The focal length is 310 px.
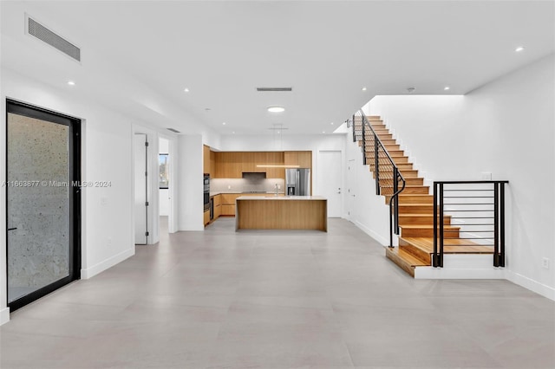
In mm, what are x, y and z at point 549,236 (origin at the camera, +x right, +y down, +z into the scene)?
(3151, 598, 3559)

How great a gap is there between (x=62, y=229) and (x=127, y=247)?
1.38 meters

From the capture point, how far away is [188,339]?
2.60m

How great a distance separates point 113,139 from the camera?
16.1 feet

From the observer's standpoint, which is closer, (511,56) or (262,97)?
(511,56)

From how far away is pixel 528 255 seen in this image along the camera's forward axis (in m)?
3.84

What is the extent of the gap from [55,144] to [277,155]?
7356 millimetres

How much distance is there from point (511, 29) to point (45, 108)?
5.03 m

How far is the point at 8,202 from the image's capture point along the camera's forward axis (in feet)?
10.4

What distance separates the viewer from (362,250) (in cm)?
583

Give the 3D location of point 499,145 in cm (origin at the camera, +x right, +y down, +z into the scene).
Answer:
(313, -54, 432)

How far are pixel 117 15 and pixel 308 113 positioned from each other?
15.1 ft

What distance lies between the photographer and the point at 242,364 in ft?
7.42

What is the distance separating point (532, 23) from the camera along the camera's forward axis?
2.80 m

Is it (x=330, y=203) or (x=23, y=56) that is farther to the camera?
(x=330, y=203)

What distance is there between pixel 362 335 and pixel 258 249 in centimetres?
350

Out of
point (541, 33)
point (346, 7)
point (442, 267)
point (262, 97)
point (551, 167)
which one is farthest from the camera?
point (262, 97)

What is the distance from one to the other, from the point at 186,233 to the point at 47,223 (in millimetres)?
3970

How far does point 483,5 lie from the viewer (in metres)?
2.50

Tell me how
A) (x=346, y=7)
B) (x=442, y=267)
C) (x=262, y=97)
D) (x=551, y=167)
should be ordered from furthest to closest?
(x=262, y=97) > (x=442, y=267) > (x=551, y=167) > (x=346, y=7)

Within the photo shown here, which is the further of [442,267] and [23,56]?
[442,267]

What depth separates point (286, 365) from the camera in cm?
225

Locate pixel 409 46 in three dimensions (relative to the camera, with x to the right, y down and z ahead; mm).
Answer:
(1404, -1468, 3260)
